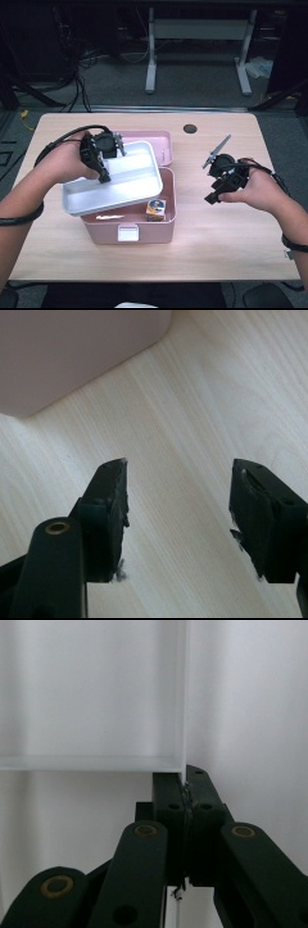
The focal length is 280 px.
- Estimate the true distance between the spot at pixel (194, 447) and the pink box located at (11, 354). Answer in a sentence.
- The estimated distance from the pink box located at (11, 354) to the spot at pixel (194, 447) is 13.3 cm.
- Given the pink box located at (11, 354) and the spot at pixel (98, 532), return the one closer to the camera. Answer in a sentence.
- Of the pink box located at (11, 354) and the spot at pixel (98, 532), the one in front from the camera's view is the spot at pixel (98, 532).
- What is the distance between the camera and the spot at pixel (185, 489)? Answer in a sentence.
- The camera is separated from the spot at pixel (185, 489) by 21.0 cm.
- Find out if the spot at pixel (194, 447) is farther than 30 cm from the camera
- no
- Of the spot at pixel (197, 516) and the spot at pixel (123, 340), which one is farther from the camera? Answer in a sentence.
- When the spot at pixel (123, 340) and the spot at pixel (197, 516) are compared by camera distance, the farther is the spot at pixel (197, 516).
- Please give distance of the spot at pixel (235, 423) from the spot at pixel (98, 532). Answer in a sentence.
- The 3D distance between the spot at pixel (235, 423) and the spot at pixel (98, 532) comes to 16.5 cm.
